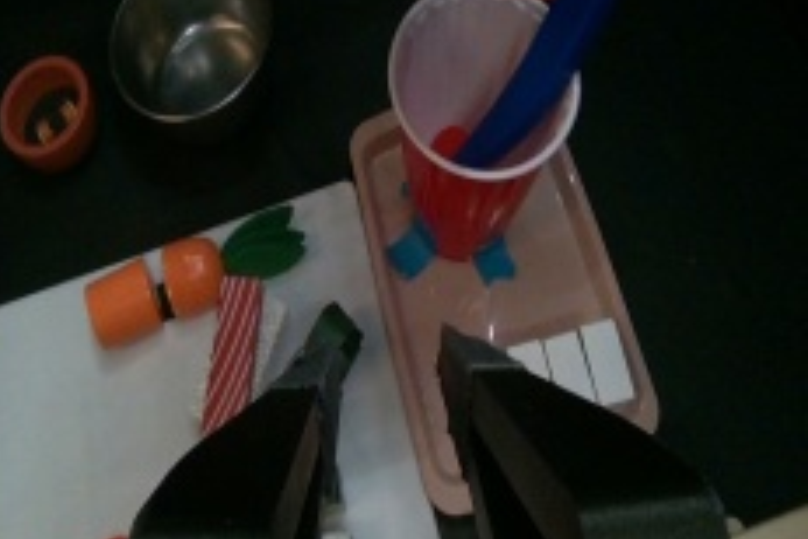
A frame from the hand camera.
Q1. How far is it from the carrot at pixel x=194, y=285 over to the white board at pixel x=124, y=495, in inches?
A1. About 4.0 inches.

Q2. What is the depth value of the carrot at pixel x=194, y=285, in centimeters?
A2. That's 33.8 centimeters.

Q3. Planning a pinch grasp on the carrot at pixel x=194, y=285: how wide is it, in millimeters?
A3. 34 millimeters or so.

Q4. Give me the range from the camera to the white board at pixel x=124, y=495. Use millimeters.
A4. Estimated at 327 millimeters.

